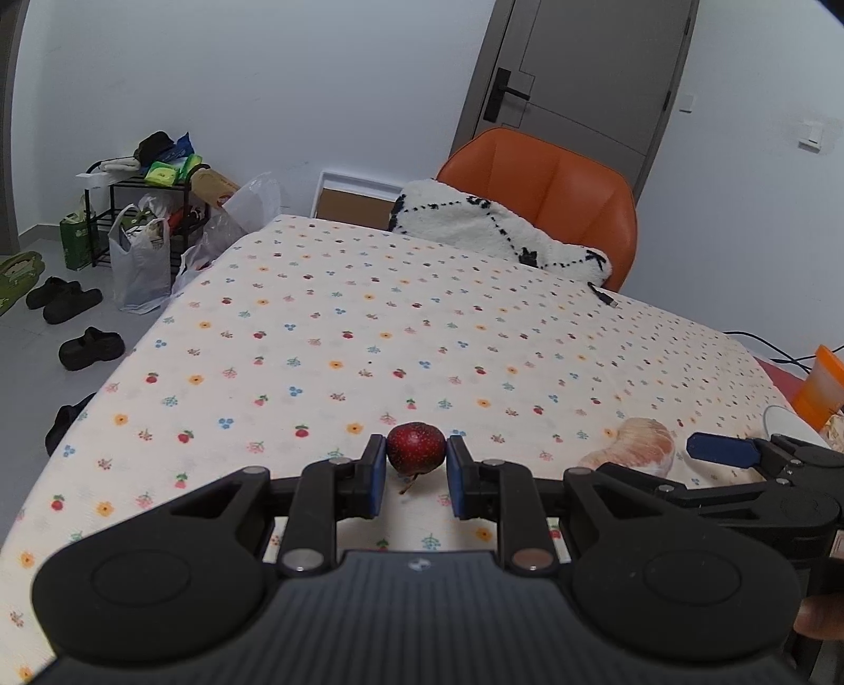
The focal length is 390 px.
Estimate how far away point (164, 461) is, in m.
0.140
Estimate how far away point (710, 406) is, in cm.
29.7
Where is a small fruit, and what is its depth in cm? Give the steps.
Pixel: (416, 444)
Opposite edges: (407, 423), (425, 473)
Size in pixels = √((425 − 407)² + (473 − 423)²) = 53 px
True size ≈ 2.1 cm
Depth = focal length × true size / size in pixels = 390 × 2.1 / 53 = 15.5 cm
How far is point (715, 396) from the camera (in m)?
0.314
